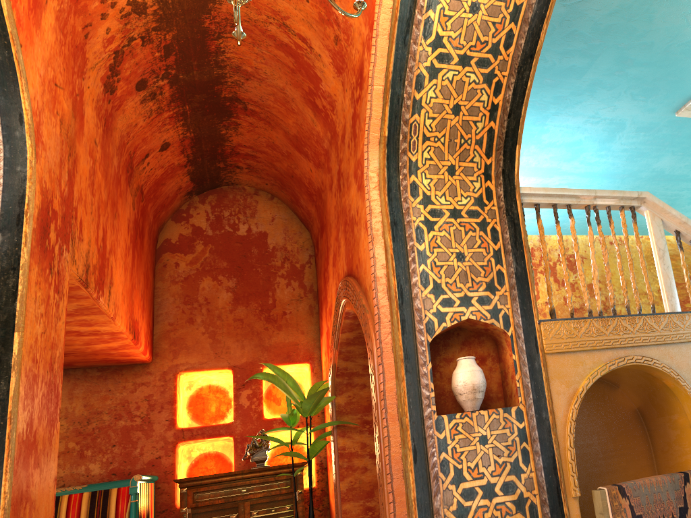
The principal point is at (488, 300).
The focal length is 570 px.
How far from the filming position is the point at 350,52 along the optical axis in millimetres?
4846

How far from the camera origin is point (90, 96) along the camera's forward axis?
4619mm

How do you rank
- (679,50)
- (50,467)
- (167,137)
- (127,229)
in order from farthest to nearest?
(167,137) → (127,229) → (679,50) → (50,467)

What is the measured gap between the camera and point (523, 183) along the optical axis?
7714mm

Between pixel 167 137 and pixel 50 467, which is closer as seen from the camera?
pixel 50 467

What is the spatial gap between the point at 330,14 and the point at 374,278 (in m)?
2.40

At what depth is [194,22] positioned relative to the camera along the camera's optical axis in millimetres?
5214

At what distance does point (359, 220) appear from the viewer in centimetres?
494

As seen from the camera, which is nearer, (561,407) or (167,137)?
(561,407)

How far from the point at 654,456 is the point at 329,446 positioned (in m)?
4.11

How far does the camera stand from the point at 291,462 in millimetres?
8225

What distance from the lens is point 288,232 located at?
27.4ft

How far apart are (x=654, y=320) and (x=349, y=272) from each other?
283 cm

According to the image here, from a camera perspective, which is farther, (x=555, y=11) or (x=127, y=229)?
(x=127, y=229)

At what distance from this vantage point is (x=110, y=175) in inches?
206

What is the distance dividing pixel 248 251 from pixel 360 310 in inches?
161

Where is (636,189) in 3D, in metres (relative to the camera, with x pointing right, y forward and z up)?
(2.20, 8.44, 1.62)

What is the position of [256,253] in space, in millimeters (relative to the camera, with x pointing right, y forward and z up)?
(-3224, 8099, 652)

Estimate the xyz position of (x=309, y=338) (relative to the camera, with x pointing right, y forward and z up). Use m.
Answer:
(-2.43, 8.03, -0.53)

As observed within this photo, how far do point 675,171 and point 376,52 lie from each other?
17.6ft

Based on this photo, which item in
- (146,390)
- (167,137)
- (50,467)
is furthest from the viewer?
(146,390)

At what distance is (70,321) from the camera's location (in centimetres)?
517

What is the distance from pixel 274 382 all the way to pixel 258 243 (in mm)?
2633
